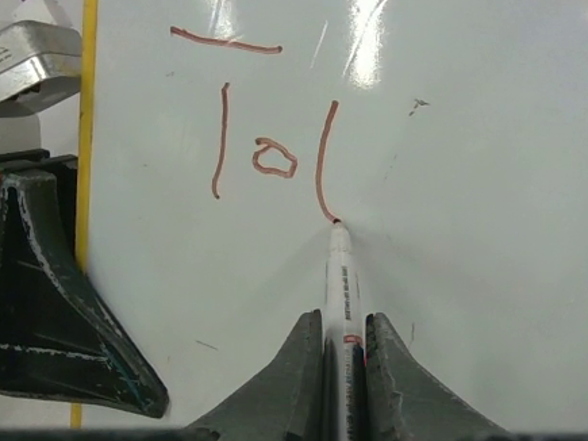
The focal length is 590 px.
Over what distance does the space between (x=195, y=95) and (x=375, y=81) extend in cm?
7.2

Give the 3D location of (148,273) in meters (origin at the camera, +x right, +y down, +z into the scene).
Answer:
(-0.063, 0.024, 0.264)

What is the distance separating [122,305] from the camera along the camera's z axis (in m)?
0.27

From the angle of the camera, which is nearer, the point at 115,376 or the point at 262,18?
the point at 262,18

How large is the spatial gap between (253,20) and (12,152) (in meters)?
0.14

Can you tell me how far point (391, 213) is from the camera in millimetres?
208

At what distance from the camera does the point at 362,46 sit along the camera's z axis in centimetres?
19.7

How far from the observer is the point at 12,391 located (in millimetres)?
268

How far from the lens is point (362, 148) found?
0.21 metres

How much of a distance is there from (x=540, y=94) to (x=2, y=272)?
0.23 metres

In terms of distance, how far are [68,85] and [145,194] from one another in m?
0.06

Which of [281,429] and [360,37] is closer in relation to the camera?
[281,429]

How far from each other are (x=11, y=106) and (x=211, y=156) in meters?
0.09

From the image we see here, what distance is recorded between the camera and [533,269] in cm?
19.4

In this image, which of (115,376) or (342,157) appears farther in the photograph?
(115,376)

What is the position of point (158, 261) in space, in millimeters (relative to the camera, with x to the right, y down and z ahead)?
(-58, 18, 259)

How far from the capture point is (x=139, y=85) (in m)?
0.24

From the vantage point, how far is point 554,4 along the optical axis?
171 millimetres

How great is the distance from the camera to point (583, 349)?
0.636 ft

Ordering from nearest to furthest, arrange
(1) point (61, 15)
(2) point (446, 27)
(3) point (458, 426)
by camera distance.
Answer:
1. (3) point (458, 426)
2. (2) point (446, 27)
3. (1) point (61, 15)

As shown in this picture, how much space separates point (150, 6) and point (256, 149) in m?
0.07

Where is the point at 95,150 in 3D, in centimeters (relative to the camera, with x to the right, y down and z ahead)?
(-8.3, -2.9, 25.9)

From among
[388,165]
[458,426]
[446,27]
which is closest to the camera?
[458,426]
